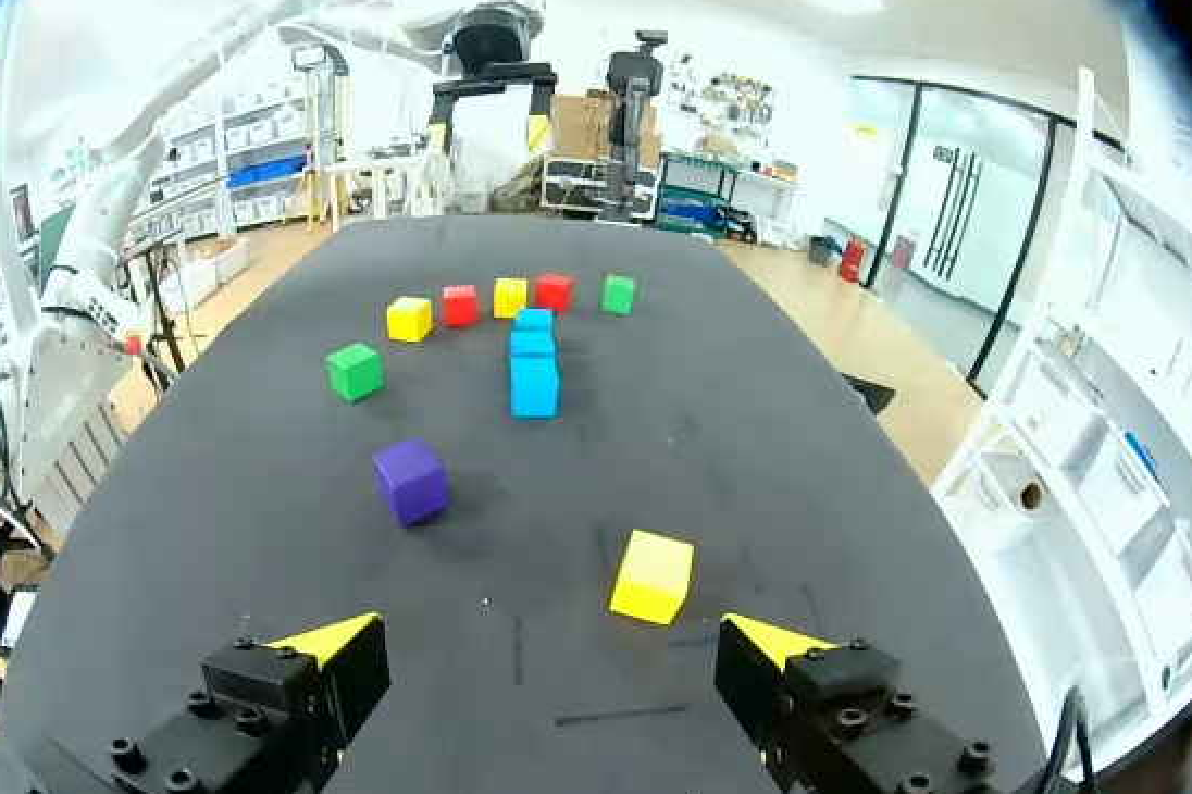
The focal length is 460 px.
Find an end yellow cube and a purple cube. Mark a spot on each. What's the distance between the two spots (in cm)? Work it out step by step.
End yellow cube: pixel (507, 296), depth ~ 41.8 cm
Purple cube: pixel (412, 477), depth ~ 22.3 cm
Offset in the image plane ~ 16.7 cm
Depth offset = 41.8 - 22.3 = 19.5 cm
Distance = sqrt(offset in the image plane**2 + depth offset**2) = sqrt(16.7**2 + 19.5**2) = 25.7 cm
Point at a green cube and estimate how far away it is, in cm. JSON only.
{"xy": [353, 368], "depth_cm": 29.7}
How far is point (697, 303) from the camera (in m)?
0.511
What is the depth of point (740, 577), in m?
0.234
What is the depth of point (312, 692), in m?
0.063
